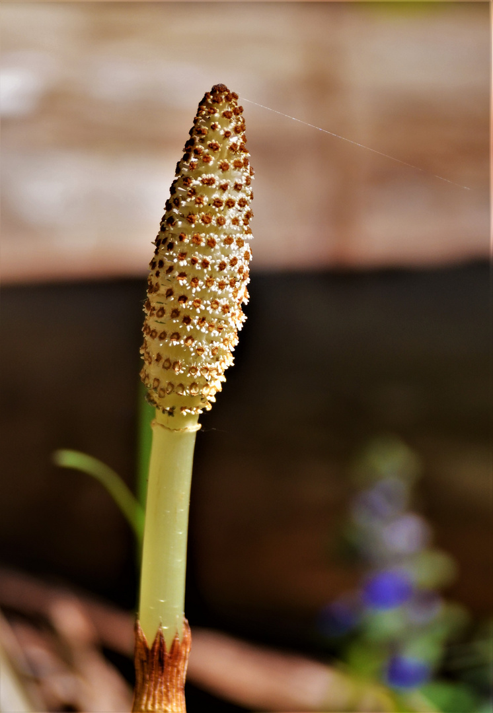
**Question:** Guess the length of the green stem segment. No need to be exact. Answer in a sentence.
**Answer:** Lengthwise, the green stem segment comes in at around 1 in.

